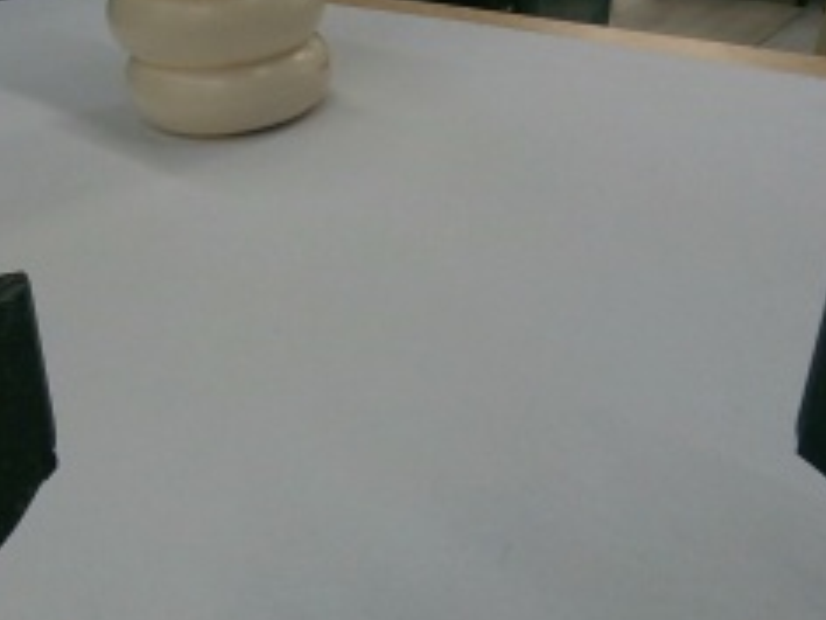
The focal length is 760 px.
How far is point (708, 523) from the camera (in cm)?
16.5
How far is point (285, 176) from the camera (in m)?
0.324
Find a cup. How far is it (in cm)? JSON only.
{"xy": [211, 12], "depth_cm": 32.6}
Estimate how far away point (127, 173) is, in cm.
33.5
